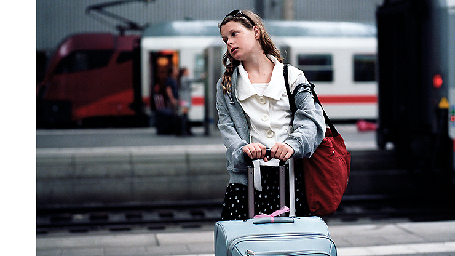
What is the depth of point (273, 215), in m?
2.490
